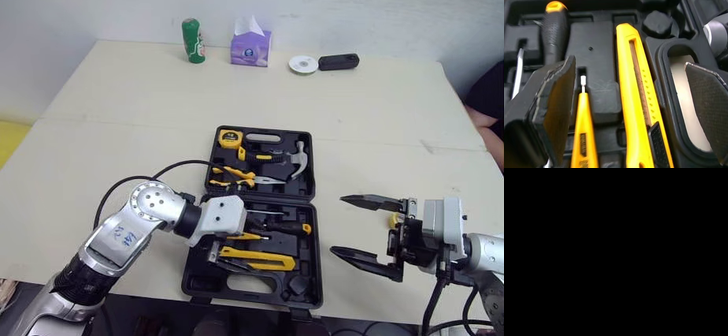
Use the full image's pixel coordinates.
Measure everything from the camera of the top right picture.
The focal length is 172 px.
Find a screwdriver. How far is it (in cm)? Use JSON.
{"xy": [554, 28], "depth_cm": 15.2}
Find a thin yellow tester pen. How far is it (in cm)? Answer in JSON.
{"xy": [583, 133], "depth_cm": 12.0}
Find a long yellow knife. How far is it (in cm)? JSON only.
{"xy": [638, 94], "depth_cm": 13.0}
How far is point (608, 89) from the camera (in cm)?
13.4
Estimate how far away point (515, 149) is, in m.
0.056
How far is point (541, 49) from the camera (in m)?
0.151
